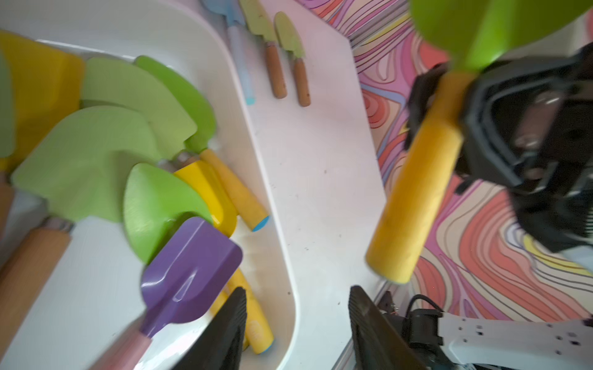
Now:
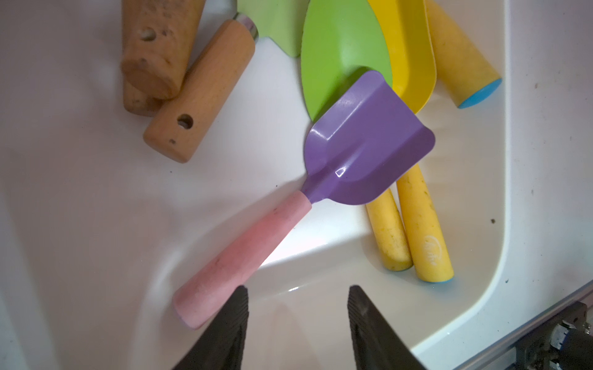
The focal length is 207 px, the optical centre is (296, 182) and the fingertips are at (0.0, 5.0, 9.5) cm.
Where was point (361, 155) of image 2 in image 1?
[195, 276]
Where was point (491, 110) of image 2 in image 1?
[271, 228]
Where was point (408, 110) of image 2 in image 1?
[224, 237]
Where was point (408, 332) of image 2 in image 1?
out of view
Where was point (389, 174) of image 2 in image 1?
[216, 287]
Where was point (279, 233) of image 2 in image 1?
out of view
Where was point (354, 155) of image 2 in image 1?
[189, 279]
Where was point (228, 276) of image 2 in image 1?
out of view
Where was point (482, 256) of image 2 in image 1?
[288, 317]
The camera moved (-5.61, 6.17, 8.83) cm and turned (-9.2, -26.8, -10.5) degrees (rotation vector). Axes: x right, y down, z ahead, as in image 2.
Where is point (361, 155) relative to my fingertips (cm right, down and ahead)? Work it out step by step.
In image 1: (195, 276)
Lens distortion: small
Corrected for the turn = (195, 276) rotated by (9.2, 26.8, 10.5) degrees = (291, 222)
Disparity in x = 291 - 361 = -70 px
Pixels from centre = 291 - 296 = -5 px
Depth = (focal length * move right - pixels from centre * move ahead) / disparity = (207 * (-5.61) - (-5) * 8.83) / (-70) = (-1161.27 - (-44.15)) / (-70) = -1117.12 / (-70) = 16.0 cm
Right of the camera: about 5.0 cm
Down from the camera: about -1.9 cm
From the fingertips = (right, down, depth) - fingertips = (5.0, -1.9, 16.0) - (0.0, 5.0, 9.5) = (5.0, -6.9, 6.5) cm
Between the fingers? no
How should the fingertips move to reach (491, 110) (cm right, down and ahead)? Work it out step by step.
In image 1: (271, 228)
Lens distortion: small
Corrected for the turn = (271, 228) rotated by (9.2, 26.8, 10.5) degrees = (365, 199)
Disparity in x = 365 - 491 = -126 px
Pixels from centre = 365 - 296 = 69 px
Depth = (focal length * move right - pixels from centre * move ahead) / disparity = (207 * (-5.61) - 69 * 8.83) / (-126) = (-1161.27 - 609.27) / (-126) = -1770.54 / (-126) = 14.1 cm
Right of the camera: about 13.3 cm
Down from the camera: about -4.6 cm
From the fingertips = (right, down, depth) - fingertips = (13.3, -4.6, 14.1) - (0.0, 5.0, 9.5) = (13.3, -9.6, 4.6) cm
Between the fingers? no
